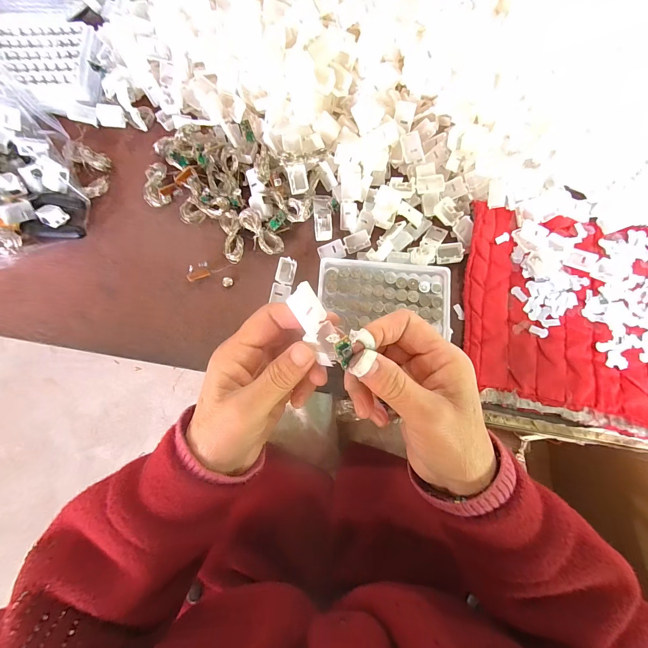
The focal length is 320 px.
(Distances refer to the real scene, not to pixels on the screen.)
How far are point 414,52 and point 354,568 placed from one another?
20.51 inches

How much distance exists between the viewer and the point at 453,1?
29.1cm

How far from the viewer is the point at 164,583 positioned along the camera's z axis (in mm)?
211

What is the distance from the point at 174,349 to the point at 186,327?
0.084 feet

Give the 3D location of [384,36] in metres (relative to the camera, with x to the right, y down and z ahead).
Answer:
(0.059, -0.277, 0.304)

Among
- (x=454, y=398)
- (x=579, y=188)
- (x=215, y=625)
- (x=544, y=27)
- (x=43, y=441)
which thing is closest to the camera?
(x=454, y=398)

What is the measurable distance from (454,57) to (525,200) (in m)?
0.16

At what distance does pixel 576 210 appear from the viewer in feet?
1.11

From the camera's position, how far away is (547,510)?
0.20 metres

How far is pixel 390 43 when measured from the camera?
30.8 centimetres

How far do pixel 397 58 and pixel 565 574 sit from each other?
0.45 m

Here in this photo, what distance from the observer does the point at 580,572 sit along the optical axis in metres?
0.19

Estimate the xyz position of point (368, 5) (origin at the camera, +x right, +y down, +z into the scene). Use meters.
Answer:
(0.041, -0.294, 0.291)

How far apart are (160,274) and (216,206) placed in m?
0.10

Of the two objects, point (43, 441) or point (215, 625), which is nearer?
point (215, 625)

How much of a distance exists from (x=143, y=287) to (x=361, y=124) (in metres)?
0.28

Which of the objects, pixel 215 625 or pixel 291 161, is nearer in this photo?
pixel 215 625

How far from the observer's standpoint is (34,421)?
3.284 feet

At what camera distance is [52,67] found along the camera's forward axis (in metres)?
0.35

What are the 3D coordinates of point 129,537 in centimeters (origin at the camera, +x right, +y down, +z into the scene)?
(-11.8, 13.0, 19.3)

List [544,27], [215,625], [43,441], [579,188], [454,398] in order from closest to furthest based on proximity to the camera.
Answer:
1. [454,398]
2. [215,625]
3. [544,27]
4. [579,188]
5. [43,441]

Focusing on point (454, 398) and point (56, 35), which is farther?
point (56, 35)

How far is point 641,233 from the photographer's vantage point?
0.34 metres
